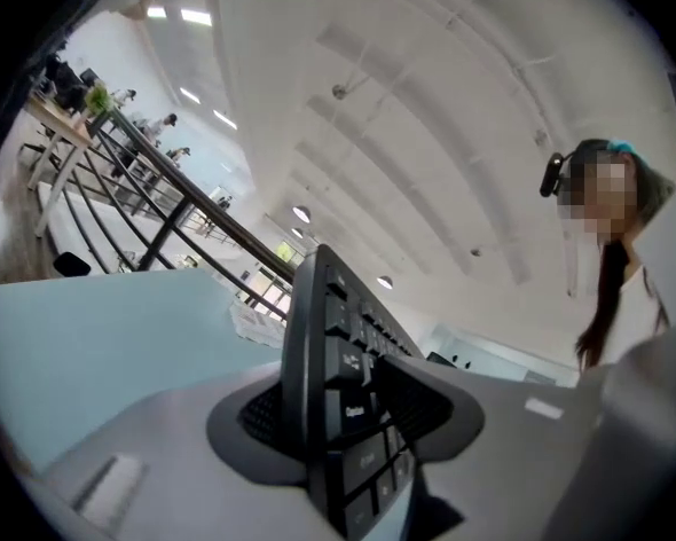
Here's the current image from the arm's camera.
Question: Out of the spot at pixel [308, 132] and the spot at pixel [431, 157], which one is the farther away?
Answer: the spot at pixel [308, 132]

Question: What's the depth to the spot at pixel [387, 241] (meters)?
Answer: roughly 4.52 metres

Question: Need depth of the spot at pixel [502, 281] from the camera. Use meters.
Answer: roughly 2.77 metres

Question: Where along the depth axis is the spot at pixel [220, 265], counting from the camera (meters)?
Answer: roughly 0.79 metres

